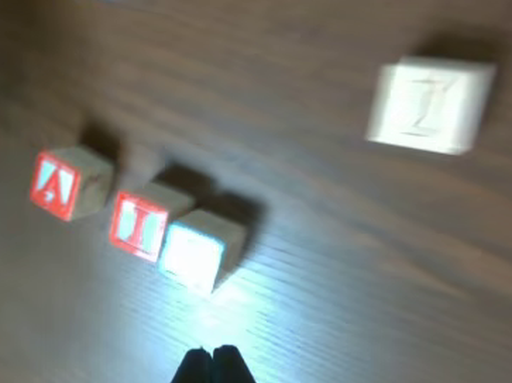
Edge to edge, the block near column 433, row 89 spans 3.2 centimetres.
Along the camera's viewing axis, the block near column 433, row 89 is 16.1 centimetres out.
